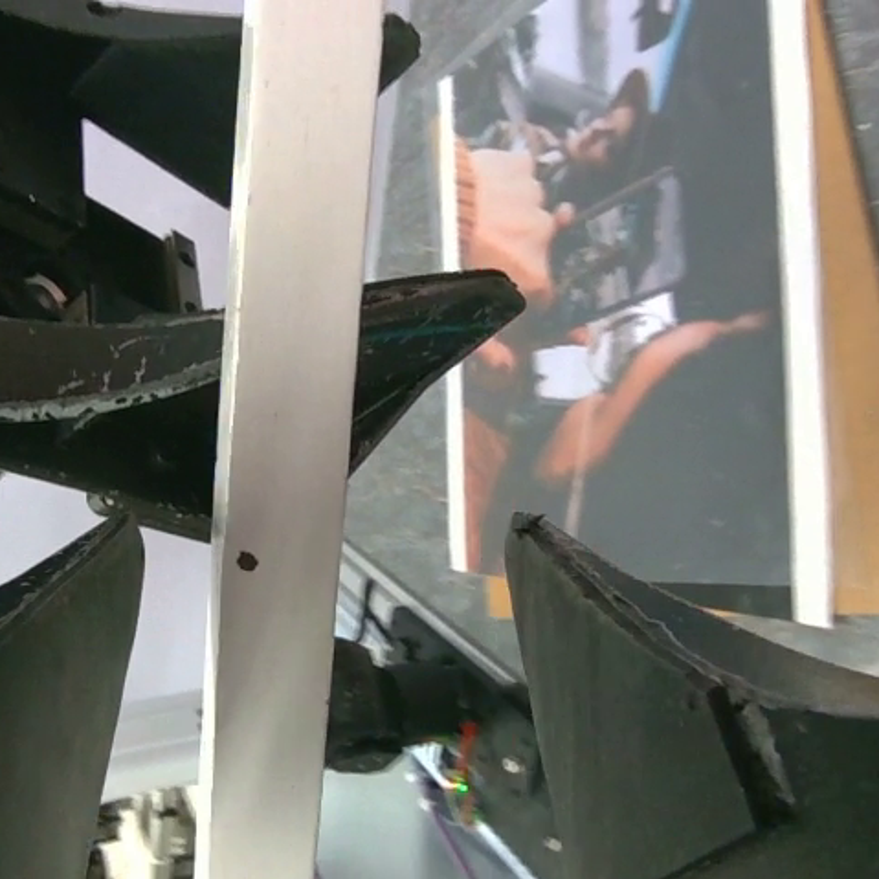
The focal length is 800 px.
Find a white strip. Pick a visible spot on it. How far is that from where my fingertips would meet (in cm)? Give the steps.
Where the fingertips would meet: pixel (323, 532), depth: about 15.0 cm
White strip: pixel (311, 41), depth: about 12.8 cm
Forward = object depth - fingertip depth = 12.8 - 15.0 = -2.2 cm
Right of the fingertips: about -0.2 cm
Down from the fingertips: about -8.2 cm
Straight-line distance = sqrt(forward^2 + right^2 + down^2) = sqrt((-2.2)^2 + (-0.2)^2 + (-8.2)^2) = 8.5 cm
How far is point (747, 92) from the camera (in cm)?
40.5
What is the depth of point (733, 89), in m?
0.413
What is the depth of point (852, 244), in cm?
35.8
